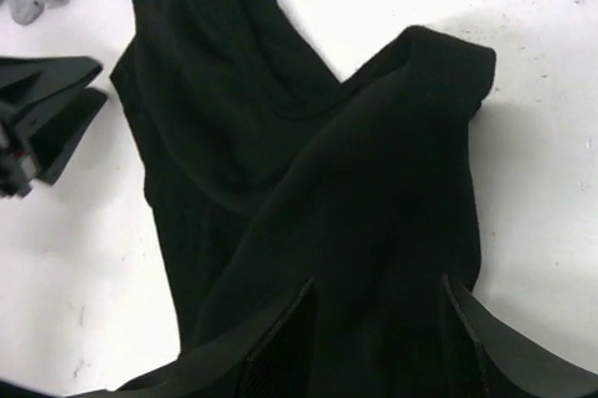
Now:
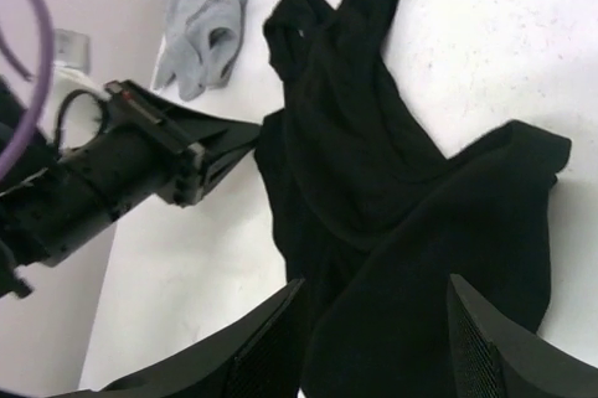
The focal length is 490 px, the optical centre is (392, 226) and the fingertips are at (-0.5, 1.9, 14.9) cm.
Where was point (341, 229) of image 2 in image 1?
[214, 189]
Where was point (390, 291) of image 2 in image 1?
[280, 267]
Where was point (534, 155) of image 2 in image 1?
[444, 75]
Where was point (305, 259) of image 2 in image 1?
[181, 227]
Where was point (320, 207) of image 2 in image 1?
[185, 161]
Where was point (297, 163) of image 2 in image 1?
[152, 102]
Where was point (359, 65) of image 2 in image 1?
out of view
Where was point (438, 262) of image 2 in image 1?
[335, 223]
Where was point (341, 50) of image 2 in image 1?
out of view
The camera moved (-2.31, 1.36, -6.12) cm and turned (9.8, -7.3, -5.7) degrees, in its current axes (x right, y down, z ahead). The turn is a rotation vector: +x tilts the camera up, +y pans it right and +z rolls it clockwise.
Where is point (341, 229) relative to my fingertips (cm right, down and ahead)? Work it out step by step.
In image 1: (214, 189)
Lens distortion: small
Corrected for the turn = (214, 189) rotated by (-9.8, 7.3, 5.7) degrees = (282, 259)
Parallax in x = 282 - 341 = -59 px
Pixels from centre = 282 - 392 = -110 px
Depth = (focal length * move right - pixels from centre * move ahead) / parallax = (490 * (-2.31) - (-110) * (-6.12)) / (-59) = (-1131.9 - 673.2) / (-59) = -1805.1 / (-59) = 30.6 cm
Right of the camera = (x - centre x) * depth / focal length = (341 - 392) * 30.6 / 490 = -3.2 cm
Down from the camera = (y - centre y) * depth / focal length = (229 - 226) * 30.6 / 490 = 0.2 cm
From the fingertips = (right, down, depth) - fingertips = (-3.2, 0.2, 30.6) - (-0.5, 1.9, 14.9) = (-2.7, -1.7, 15.7) cm
Between the fingers? no
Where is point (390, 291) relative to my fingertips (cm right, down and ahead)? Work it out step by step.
In image 1: (280, 267)
Lens distortion: small
Corrected for the turn = (280, 267) rotated by (-9.8, 7.3, 5.7) degrees = (334, 343)
Parallax in x = 334 - 390 = -56 px
Pixels from centre = 334 - 392 = -58 px
Depth = (focal length * move right - pixels from centre * move ahead) / parallax = (490 * (-2.31) - (-58) * (-6.12)) / (-56) = (-1131.9 - 354.96) / (-56) = -1486.86 / (-56) = 26.6 cm
Right of the camera = (x - centre x) * depth / focal length = (390 - 392) * 26.6 / 490 = -0.1 cm
Down from the camera = (y - centre y) * depth / focal length = (291 - 226) * 26.6 / 490 = 3.5 cm
From the fingertips = (right, down, depth) - fingertips = (-0.1, 3.5, 26.6) - (-0.5, 1.9, 14.9) = (0.4, 1.6, 11.7) cm
Between the fingers? no
